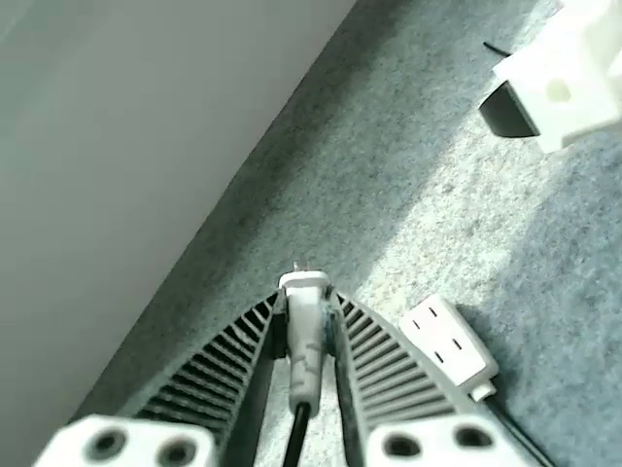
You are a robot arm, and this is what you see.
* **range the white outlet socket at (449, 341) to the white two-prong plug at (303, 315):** 13.4 cm
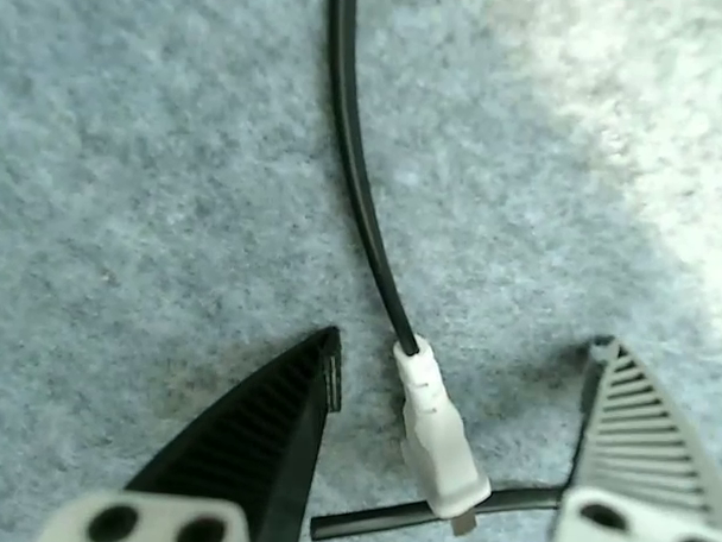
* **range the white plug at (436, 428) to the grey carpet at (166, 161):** 7.6 cm
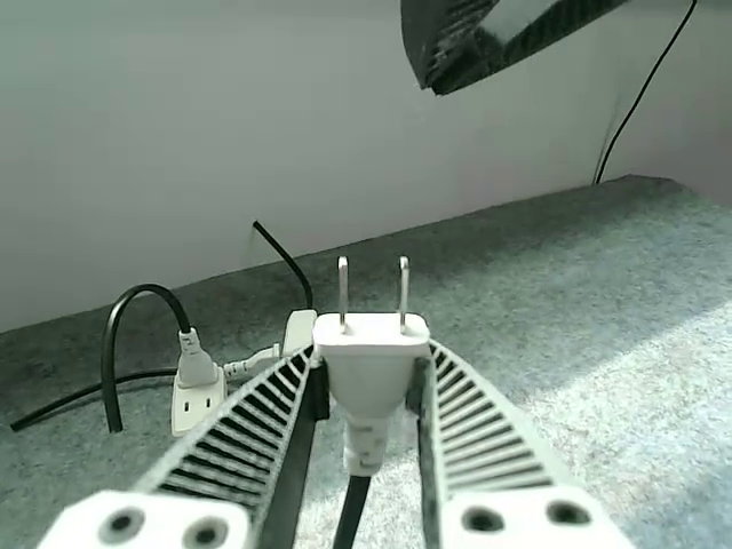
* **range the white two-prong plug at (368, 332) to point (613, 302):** 37.2 cm
